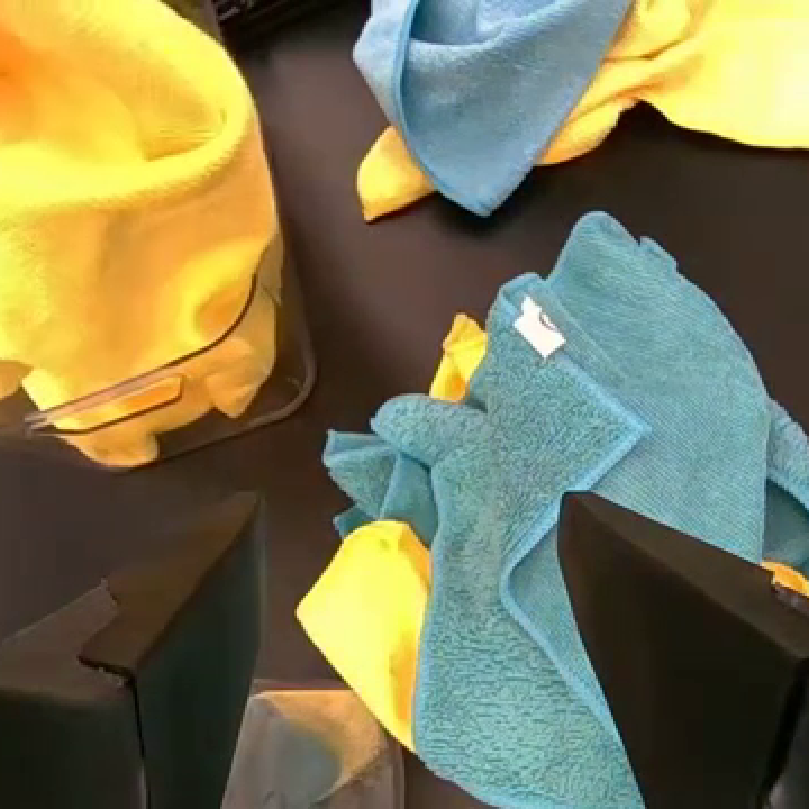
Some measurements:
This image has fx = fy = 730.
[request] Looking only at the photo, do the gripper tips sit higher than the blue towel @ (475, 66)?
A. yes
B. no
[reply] B. no
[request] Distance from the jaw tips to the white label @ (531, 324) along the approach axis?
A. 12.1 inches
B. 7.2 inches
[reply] B. 7.2 inches
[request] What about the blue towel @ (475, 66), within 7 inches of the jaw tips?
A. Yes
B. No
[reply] B. No
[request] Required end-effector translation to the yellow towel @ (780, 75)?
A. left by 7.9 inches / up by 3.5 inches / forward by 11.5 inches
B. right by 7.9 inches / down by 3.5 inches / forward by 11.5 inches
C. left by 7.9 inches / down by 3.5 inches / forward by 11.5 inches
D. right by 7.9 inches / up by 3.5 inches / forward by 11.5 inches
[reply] D. right by 7.9 inches / up by 3.5 inches / forward by 11.5 inches
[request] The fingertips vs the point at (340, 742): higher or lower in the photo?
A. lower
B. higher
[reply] B. higher
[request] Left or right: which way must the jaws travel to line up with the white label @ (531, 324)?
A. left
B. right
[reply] B. right
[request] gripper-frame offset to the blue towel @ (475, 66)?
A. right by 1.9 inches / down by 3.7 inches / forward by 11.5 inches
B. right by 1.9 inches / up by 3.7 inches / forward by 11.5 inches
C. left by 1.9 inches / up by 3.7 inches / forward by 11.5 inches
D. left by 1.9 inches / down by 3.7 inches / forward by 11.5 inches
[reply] B. right by 1.9 inches / up by 3.7 inches / forward by 11.5 inches
